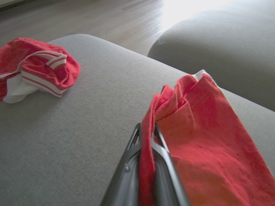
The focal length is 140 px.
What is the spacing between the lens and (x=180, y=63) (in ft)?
1.501

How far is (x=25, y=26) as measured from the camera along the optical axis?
146.7 cm

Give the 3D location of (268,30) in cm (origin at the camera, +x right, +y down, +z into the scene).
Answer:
(46.3, -26.1, 47.7)

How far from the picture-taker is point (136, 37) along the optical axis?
1.243 meters

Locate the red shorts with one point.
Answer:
(207, 128)

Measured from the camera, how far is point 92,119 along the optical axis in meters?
0.222

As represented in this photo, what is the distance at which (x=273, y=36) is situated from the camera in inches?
17.52

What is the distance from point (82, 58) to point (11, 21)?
1.901 m

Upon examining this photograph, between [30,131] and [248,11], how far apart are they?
869 mm

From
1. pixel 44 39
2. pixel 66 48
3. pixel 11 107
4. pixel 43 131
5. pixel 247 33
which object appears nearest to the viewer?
pixel 43 131

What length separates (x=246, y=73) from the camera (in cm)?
37.3

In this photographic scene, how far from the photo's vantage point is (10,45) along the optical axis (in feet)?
1.097

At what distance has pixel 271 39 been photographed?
1.428ft

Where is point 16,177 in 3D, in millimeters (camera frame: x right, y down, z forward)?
(-154, 95, 174)

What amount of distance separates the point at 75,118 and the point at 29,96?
0.110 metres

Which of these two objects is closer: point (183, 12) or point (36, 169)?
point (36, 169)

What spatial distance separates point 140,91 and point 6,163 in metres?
0.222

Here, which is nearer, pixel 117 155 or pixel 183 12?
pixel 117 155
